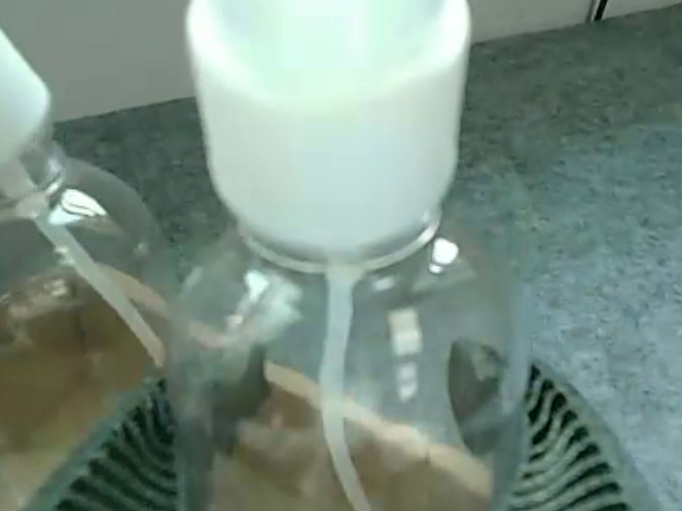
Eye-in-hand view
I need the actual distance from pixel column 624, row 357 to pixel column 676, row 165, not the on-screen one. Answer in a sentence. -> They're about 105 millimeters apart.
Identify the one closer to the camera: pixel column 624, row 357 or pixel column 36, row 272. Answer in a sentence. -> That would be pixel column 36, row 272.
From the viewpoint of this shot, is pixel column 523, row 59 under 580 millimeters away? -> Yes.
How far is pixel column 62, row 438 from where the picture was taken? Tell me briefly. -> Approximately 134 millimeters.
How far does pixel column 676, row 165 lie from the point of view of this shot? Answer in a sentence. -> It's about 282 millimeters away.
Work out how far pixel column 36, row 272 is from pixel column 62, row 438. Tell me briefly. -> Close to 36 millimeters.
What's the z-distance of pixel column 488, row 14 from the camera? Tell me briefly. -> 356 millimeters.
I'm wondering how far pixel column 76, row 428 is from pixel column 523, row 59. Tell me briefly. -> Estimated: 279 millimeters.
